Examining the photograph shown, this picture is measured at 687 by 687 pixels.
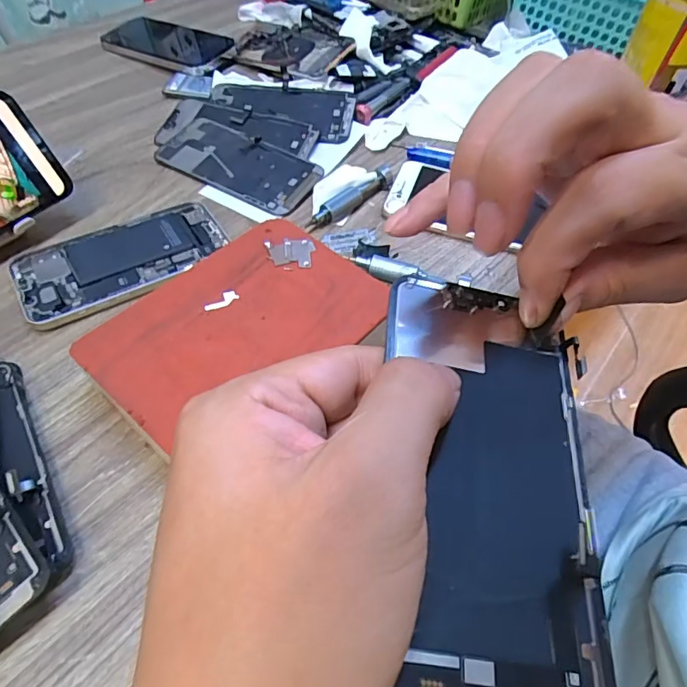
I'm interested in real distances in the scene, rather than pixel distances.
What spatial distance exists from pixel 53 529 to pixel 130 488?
0.04 metres

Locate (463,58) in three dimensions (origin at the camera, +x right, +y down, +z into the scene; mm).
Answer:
(125, -296, 525)

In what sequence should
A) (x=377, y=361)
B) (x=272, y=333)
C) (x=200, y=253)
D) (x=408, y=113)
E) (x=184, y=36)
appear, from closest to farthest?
(x=377, y=361) → (x=272, y=333) → (x=200, y=253) → (x=408, y=113) → (x=184, y=36)

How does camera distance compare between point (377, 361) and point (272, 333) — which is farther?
point (272, 333)

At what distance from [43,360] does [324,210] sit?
22.5 cm

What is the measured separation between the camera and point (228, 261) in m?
0.32

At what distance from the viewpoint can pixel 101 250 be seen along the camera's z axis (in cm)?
36.5

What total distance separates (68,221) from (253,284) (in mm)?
187

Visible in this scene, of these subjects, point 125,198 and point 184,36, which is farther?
point 184,36

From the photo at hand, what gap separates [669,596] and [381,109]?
0.45 meters

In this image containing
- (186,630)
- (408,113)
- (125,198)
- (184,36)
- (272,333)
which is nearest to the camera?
(186,630)

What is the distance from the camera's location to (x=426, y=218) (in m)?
0.20

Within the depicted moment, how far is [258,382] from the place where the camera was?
142 mm

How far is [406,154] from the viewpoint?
0.46 metres

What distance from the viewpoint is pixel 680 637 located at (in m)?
0.25

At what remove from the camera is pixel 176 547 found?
0.11m

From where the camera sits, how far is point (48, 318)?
1.071ft

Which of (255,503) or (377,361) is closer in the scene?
(255,503)

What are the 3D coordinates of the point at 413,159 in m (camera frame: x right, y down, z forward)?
(0.063, -0.167, 0.454)

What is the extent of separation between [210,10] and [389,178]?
0.40 meters

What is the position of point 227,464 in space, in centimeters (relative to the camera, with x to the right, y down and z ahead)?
(-2.9, 3.0, 12.2)

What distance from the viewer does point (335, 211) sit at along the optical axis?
40.0 centimetres

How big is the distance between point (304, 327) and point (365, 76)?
341 mm
